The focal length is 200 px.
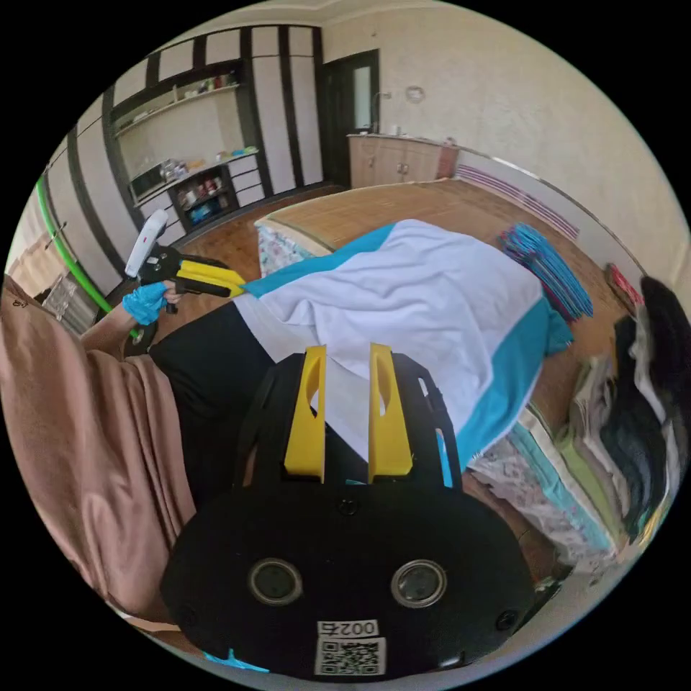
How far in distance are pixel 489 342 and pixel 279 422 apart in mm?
418

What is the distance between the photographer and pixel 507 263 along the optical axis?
1.380ft

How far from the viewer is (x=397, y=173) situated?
159.6 centimetres

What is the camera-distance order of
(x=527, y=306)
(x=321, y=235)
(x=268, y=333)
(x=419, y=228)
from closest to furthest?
(x=268, y=333) < (x=527, y=306) < (x=419, y=228) < (x=321, y=235)

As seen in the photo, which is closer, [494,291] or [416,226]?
[494,291]

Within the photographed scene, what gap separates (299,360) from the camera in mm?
101

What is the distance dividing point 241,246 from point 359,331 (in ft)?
6.670

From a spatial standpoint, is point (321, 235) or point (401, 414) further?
point (321, 235)

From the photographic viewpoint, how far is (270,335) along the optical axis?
0.304 metres

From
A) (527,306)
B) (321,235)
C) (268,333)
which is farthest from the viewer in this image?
(321,235)

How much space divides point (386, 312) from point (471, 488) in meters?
0.855

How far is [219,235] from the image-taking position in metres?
1.989

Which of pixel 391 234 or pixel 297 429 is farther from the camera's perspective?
pixel 391 234

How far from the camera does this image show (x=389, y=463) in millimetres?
60

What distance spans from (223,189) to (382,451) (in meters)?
3.379

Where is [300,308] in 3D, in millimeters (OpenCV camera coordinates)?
(-86, -71, 351)

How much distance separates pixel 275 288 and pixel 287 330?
91 mm

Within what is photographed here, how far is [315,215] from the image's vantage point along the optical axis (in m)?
0.713

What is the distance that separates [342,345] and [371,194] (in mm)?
1007

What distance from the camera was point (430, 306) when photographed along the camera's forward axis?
0.397 m

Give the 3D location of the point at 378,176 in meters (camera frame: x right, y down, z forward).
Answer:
(0.347, -1.935, 1.778)

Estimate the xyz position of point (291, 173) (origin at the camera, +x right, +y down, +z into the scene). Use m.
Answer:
(-0.851, -2.629, 2.284)

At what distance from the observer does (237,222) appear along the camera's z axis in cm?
215.4
